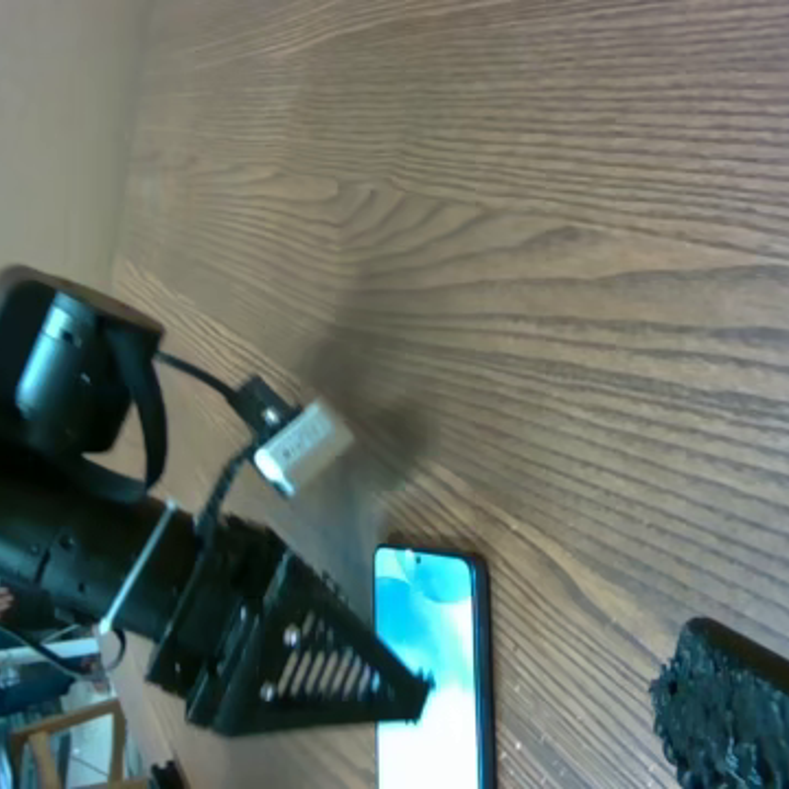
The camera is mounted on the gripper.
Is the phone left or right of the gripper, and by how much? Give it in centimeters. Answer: Maybe 4.4 cm to the right.
